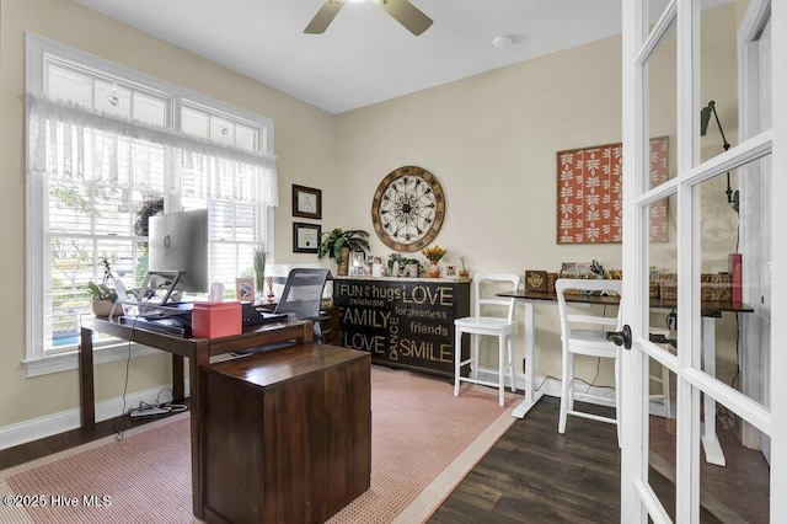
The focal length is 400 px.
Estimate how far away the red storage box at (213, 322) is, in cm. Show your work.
Opposite edges: (191, 320), (242, 320)
True size ≈ 23.4 cm
Size in the image = 242 - 191 = 51 px
Distance from the camera = focal length × true size / size in the image = 400 × 23.4 / 51 = 183.5 cm
